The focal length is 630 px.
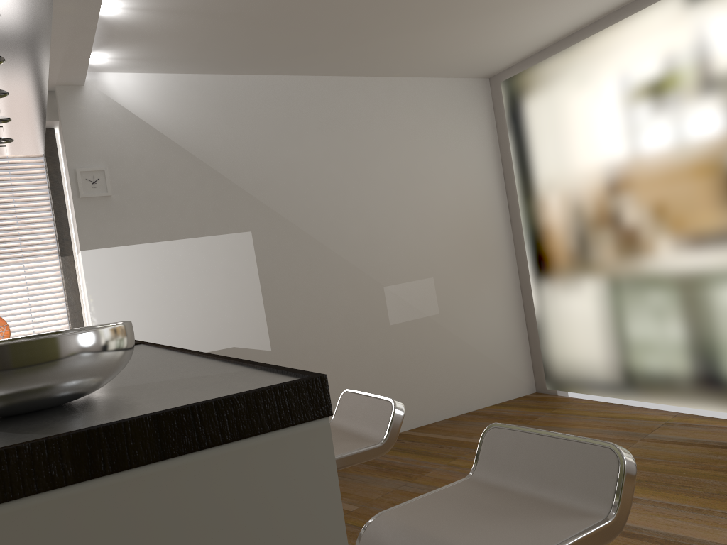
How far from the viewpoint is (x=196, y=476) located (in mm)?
726

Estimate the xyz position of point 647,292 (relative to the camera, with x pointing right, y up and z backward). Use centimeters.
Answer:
(195, -14, -432)

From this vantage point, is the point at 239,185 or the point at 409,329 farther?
the point at 409,329

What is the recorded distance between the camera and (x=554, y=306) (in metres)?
5.10

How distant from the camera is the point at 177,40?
12.0 feet

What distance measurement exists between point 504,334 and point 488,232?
877 millimetres

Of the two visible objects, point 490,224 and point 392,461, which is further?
point 490,224

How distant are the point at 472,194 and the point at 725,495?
3.03m

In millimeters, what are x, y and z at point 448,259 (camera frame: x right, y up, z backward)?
(691, 107, -5125)

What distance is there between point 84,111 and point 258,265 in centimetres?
145

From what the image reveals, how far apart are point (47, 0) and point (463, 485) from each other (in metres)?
1.47

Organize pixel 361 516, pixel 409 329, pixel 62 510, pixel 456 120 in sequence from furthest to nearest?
1. pixel 456 120
2. pixel 409 329
3. pixel 361 516
4. pixel 62 510

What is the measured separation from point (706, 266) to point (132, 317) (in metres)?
3.61

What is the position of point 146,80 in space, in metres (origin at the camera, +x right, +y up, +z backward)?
(-1.42, 1.25, -4.11)

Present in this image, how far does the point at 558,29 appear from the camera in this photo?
4467mm

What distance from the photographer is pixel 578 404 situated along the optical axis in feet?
15.9

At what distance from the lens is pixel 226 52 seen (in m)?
3.96

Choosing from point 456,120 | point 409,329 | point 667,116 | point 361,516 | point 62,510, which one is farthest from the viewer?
point 456,120

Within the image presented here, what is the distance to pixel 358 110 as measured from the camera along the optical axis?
4830 mm

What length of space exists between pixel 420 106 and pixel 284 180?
1.37 meters

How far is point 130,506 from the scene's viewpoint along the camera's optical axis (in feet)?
2.27

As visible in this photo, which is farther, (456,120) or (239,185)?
(456,120)

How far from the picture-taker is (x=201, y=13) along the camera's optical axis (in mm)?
3371
